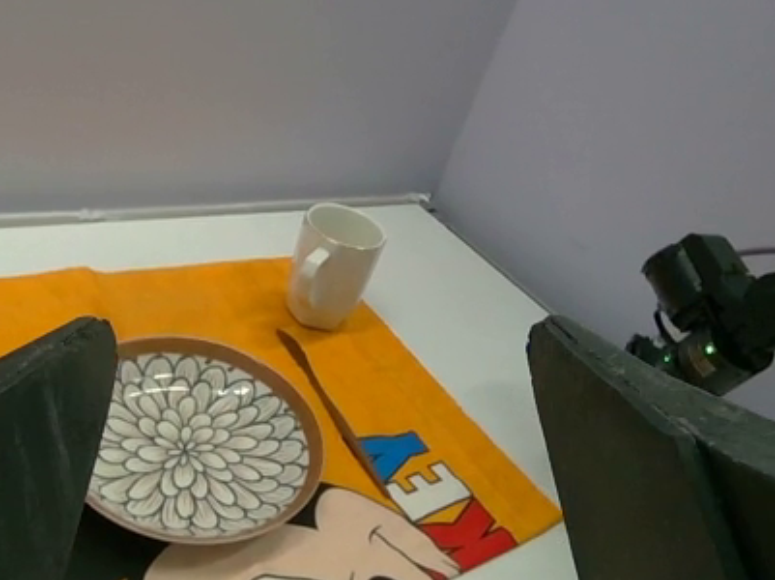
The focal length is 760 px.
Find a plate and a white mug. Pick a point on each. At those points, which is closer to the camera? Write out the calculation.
Plate: at (211, 455), depth ≈ 58.0 cm
White mug: at (339, 246), depth ≈ 71.5 cm
Comparison: 58.0 < 71.5
Answer: plate
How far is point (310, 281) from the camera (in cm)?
73.4
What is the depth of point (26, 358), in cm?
11.6
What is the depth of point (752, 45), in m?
0.819
